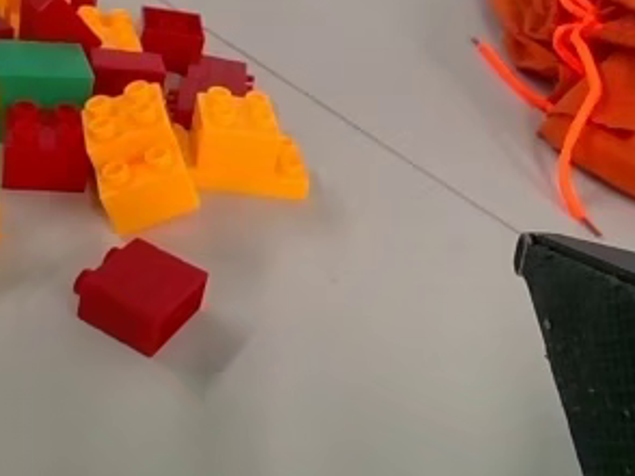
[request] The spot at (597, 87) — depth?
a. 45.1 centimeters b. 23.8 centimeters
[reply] a.
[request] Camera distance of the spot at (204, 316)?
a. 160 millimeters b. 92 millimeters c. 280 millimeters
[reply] c.
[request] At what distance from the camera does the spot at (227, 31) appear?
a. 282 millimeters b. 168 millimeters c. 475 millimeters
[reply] c.
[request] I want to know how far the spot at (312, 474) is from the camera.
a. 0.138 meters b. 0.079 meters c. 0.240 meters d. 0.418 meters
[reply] c.
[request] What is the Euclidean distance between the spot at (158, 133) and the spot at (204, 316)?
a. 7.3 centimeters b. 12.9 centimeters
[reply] a.
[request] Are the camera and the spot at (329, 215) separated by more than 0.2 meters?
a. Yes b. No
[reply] a.
